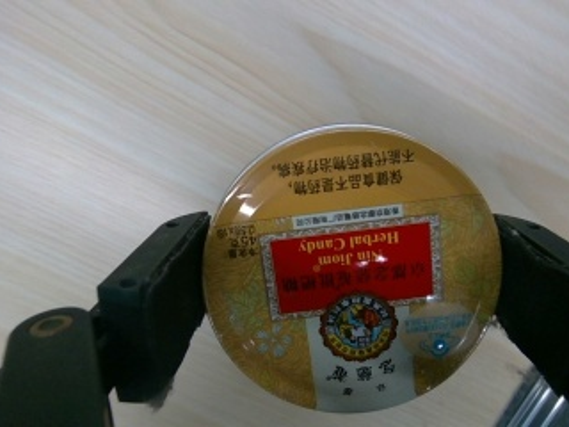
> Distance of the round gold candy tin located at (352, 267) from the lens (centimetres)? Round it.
8 cm
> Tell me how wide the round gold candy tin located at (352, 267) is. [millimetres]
60 mm
